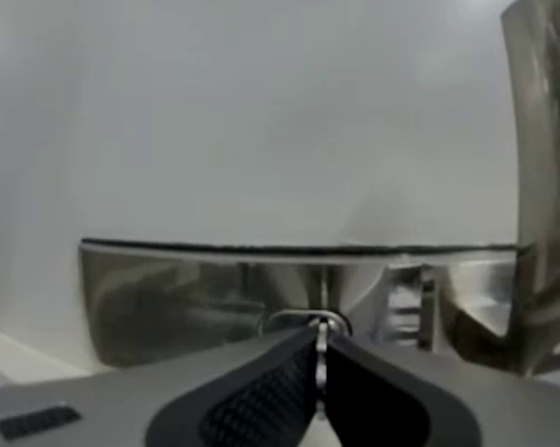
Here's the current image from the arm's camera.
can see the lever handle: Y
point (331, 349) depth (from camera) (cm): 10
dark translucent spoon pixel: not in view
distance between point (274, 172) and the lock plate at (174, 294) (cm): 7
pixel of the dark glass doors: no dark glass doors in view
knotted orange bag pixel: no knotted orange bag in view
